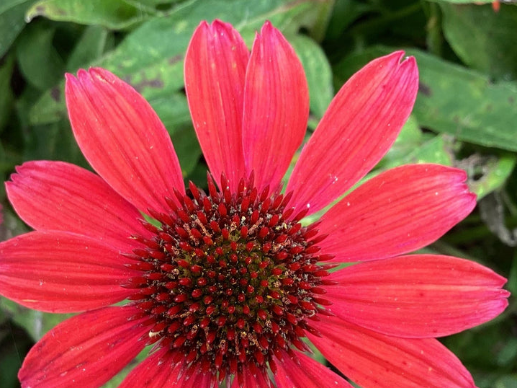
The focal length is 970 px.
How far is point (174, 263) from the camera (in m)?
0.168
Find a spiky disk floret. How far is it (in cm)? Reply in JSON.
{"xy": [230, 276], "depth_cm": 16.6}
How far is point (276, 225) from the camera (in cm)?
16.9
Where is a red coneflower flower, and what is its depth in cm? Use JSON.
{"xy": [246, 288], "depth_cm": 16.7}
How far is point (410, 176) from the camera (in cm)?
16.0
